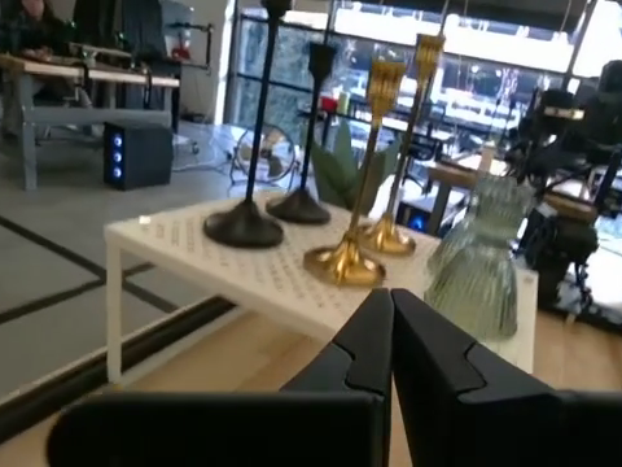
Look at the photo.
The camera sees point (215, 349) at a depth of 19.0 in.
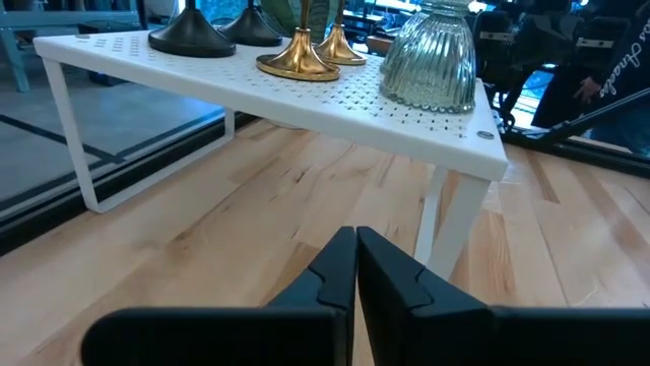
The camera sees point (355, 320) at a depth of 10.2 in.
